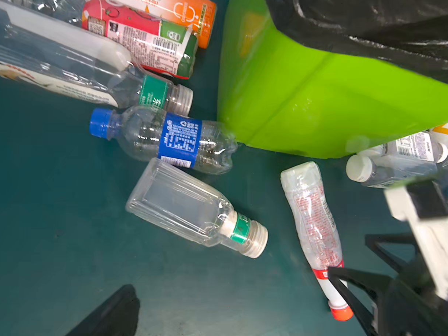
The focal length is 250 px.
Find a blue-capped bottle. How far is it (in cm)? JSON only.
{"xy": [190, 143], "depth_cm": 27.4}
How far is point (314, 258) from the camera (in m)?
0.319
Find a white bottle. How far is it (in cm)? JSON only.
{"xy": [303, 186], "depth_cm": 31.2}
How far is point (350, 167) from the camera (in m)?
0.390
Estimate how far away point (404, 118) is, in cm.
25.6
